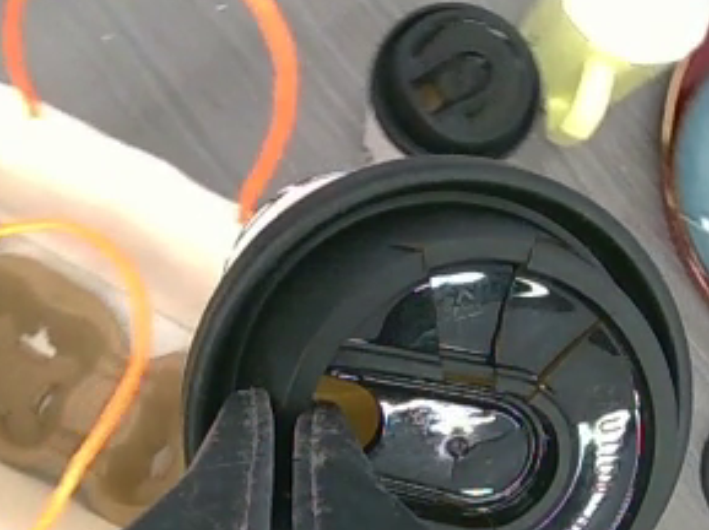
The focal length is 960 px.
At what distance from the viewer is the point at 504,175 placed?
146 millimetres

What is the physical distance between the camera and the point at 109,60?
0.579 metres

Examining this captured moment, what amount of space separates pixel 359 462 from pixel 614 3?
454 millimetres

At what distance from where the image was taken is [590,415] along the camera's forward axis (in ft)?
0.507

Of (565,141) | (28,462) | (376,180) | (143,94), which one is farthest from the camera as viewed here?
(143,94)

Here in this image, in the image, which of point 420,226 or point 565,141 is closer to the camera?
point 420,226

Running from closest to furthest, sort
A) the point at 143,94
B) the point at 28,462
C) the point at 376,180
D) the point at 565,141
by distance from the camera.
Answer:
1. the point at 376,180
2. the point at 28,462
3. the point at 565,141
4. the point at 143,94

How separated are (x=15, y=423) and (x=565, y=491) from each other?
0.400 m

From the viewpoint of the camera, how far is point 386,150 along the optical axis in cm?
52.1

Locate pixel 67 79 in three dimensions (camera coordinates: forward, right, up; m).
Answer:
(0.573, -0.173, 0.111)

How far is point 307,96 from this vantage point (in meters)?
0.594

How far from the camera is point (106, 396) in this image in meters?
0.499

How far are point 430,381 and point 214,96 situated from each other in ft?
1.514

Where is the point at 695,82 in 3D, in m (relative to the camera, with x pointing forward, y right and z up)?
(0.618, 0.213, 0.114)

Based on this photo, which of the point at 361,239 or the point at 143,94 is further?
the point at 143,94

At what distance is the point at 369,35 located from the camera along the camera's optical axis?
1.995 feet

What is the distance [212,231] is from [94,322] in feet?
0.646

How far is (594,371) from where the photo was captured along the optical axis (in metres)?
0.153

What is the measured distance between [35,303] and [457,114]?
240 mm

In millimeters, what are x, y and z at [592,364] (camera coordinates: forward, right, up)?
(152, 37, -16)

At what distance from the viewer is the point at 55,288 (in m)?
0.505

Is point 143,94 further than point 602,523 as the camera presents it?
Yes
